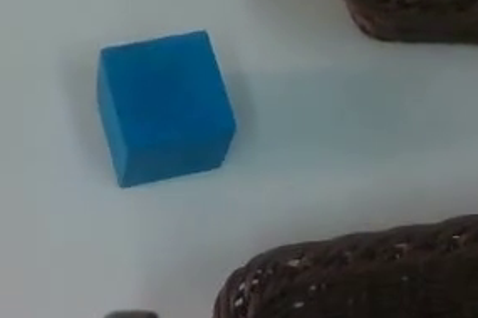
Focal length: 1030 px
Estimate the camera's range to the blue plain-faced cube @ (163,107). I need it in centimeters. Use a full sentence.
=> The blue plain-faced cube @ (163,107) lies at roughly 43.8 centimeters from the camera.
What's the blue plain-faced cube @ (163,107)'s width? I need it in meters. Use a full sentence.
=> A grasp on the blue plain-faced cube @ (163,107) requires a jaw opening of about 0.058 meters.
